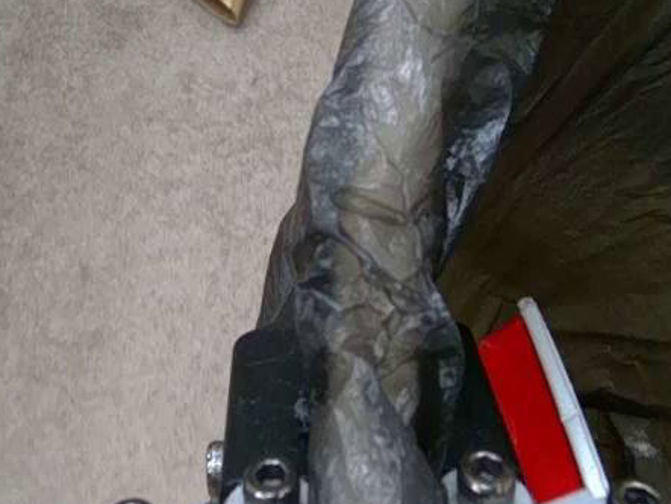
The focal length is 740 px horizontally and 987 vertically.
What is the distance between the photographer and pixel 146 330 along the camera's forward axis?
664 millimetres

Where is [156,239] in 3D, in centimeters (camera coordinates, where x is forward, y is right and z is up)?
(72.5, -17.9, 0.9)

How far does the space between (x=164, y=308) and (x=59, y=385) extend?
107mm

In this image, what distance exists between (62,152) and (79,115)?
48 millimetres

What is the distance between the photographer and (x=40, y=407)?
2.012 feet

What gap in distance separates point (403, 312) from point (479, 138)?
0.047 metres

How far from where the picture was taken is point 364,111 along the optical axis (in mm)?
127

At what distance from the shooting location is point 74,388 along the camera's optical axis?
0.627 metres

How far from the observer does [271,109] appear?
844mm

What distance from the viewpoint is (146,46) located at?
89.5cm

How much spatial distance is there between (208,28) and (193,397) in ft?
1.393

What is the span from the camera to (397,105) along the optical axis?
0.127 m

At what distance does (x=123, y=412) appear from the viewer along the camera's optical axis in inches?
24.32

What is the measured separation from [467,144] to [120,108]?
0.743 m

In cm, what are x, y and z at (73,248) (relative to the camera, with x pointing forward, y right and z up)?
(71.0, -25.9, 0.2)

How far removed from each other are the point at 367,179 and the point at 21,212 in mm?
693

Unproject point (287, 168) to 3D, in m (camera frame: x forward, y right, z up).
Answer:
(0.789, -0.053, 0.067)

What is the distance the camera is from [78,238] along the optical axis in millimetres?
718
